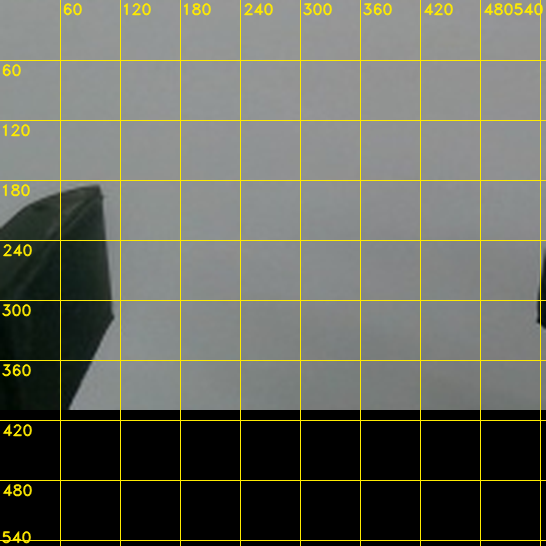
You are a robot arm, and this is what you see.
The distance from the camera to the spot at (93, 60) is 10 inches.
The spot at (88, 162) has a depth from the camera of 8 inches.
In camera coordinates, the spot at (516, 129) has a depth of 7 inches.
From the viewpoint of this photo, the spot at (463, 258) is 6 inches away.
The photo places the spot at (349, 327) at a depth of 5 inches.
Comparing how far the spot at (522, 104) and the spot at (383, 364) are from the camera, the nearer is the spot at (383, 364).
